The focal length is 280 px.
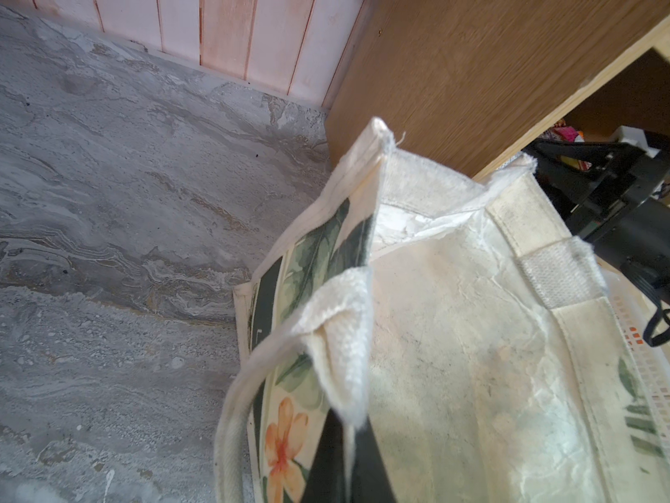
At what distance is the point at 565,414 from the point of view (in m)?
0.191

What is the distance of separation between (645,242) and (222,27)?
53.3cm

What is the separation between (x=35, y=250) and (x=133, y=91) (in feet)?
0.697

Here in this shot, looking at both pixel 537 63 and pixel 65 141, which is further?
pixel 65 141

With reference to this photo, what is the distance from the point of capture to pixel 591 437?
18.4cm

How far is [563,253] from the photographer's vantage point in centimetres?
19.1

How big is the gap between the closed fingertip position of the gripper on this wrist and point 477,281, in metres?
0.168

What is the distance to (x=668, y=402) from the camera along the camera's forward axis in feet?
1.396

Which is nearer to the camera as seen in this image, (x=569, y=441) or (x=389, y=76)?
(x=569, y=441)

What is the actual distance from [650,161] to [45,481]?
20.15 inches

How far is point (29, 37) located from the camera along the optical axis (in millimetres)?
343

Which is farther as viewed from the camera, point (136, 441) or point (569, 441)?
point (136, 441)

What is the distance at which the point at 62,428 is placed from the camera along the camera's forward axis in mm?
227

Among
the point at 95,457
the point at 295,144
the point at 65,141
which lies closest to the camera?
the point at 95,457

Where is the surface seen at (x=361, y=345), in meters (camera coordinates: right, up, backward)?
(0.007, -0.023, -0.074)

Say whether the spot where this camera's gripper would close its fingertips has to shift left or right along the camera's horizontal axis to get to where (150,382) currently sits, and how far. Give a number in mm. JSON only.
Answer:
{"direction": "left", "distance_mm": 170}

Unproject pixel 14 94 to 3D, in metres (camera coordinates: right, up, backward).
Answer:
(-0.334, 0.153, -0.312)

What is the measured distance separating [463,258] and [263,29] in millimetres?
419

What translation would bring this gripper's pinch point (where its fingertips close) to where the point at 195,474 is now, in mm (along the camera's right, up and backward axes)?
(-124, -128, -153)

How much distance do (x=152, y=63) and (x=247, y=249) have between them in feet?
0.906

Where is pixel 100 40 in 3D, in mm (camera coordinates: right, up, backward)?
(-297, 250, -377)

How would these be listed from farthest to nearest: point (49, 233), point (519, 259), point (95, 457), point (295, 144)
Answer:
point (295, 144) > point (49, 233) > point (95, 457) > point (519, 259)

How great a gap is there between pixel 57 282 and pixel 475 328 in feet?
1.204

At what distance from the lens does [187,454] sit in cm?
24.9

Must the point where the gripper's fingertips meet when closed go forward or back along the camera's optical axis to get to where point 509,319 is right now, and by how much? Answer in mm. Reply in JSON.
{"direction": "forward", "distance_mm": 118}

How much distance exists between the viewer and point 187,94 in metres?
0.398

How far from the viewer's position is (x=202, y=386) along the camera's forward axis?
27.3 cm
